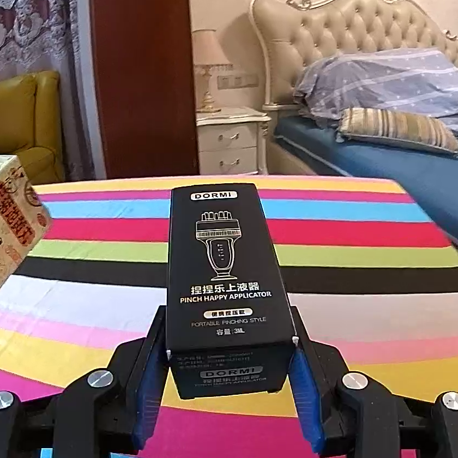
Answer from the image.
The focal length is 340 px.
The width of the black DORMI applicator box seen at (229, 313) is 3.5cm.
